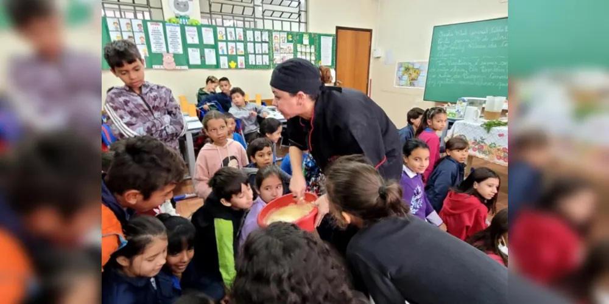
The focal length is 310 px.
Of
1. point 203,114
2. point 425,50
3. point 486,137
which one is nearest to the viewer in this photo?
point 486,137

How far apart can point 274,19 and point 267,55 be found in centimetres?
59

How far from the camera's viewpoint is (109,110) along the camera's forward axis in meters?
1.53

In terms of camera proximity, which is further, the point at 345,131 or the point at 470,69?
the point at 470,69

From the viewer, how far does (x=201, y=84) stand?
15.0 feet

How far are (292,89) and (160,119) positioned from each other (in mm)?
928

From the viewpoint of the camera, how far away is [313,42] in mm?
5238

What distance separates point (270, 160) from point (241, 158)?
24 centimetres

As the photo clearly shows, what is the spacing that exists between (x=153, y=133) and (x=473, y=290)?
5.14ft

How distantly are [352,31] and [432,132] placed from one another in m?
3.76

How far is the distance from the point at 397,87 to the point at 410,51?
64 cm

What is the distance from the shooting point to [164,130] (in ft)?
5.55

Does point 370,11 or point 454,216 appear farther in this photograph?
point 370,11

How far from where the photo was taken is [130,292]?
41.3 inches

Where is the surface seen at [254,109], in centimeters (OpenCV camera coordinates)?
(-62, -54, 387)

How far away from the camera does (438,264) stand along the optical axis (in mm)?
936

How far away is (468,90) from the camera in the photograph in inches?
168

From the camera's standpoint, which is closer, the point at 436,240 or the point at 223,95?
the point at 436,240

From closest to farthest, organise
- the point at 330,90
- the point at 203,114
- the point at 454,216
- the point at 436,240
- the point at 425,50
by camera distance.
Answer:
the point at 436,240, the point at 330,90, the point at 454,216, the point at 203,114, the point at 425,50

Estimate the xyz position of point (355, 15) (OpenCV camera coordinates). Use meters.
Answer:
(0.92, -2.49, 5.60)

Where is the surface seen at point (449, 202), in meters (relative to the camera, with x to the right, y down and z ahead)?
(0.89, 0.31, 1.90)

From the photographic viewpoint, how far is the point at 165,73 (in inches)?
170

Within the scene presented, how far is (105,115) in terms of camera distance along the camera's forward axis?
1.56 metres
